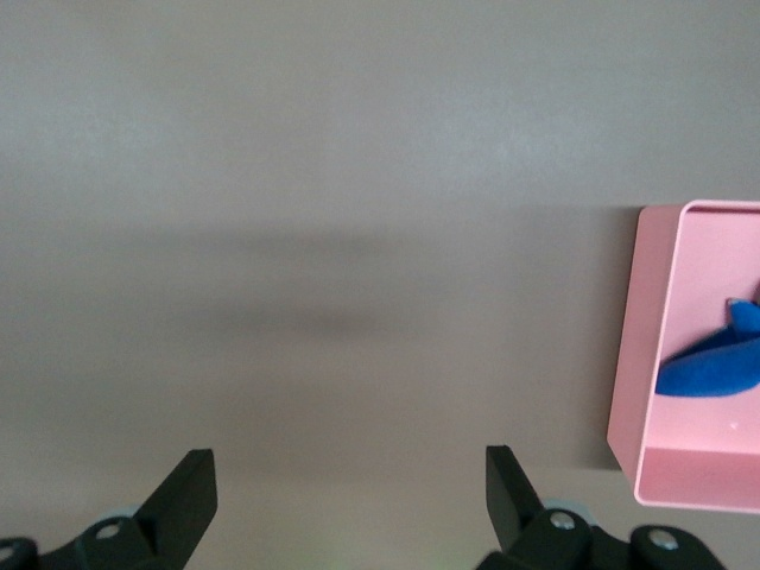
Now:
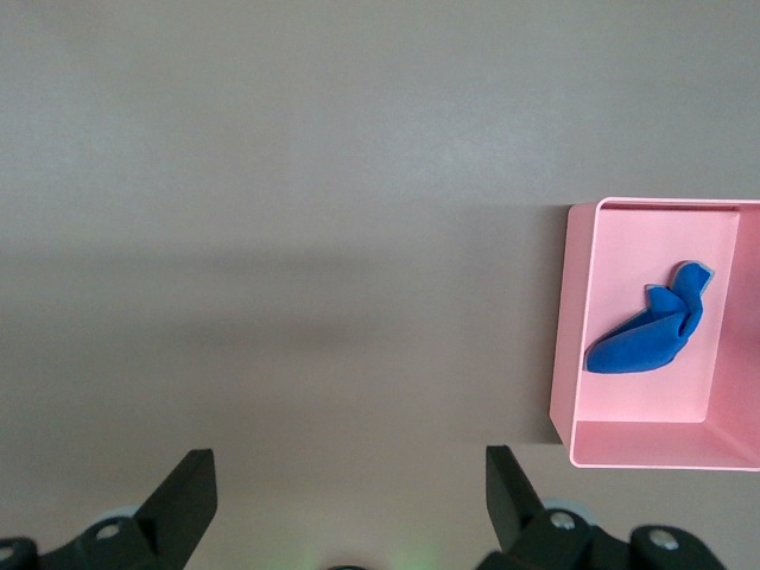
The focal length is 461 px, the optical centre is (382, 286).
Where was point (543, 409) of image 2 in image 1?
[601, 429]
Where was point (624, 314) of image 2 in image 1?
[700, 330]
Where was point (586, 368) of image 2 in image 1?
[656, 388]
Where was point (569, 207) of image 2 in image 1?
[641, 208]
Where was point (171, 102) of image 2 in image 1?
[201, 91]
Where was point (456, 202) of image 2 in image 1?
[511, 201]
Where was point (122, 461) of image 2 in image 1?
[149, 467]
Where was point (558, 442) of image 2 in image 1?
[616, 469]
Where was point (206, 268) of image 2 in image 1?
[235, 270]
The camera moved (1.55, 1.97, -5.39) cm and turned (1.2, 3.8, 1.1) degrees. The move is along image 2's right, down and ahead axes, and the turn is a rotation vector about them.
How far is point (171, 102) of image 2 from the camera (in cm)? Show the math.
Match in image 1: (201, 91)
Lens distortion: small
Corrected for the turn = (201, 91) rotated by (-1.2, -3.8, -1.1) degrees = (163, 101)
Disparity in x = 163 - 171 = -8 px, too small to triangulate
Estimated depth ≈ 57.4 cm
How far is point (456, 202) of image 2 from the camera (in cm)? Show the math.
Match in image 1: (511, 201)
Lens distortion: small
Corrected for the turn = (511, 201) rotated by (-1.2, -3.8, -1.1) degrees = (477, 210)
Disparity in x = 477 - 456 = 21 px
Pixels from centre = 477 - 382 = 95 px
Depth = (focal length × move right - pixels from centre × move ahead) / disparity = (461 × 1.55 - 95 × (-5.39)) / 21 = (714.55 - (-512.05)) / 21 = 1226.6 / 21 = 58.4 cm
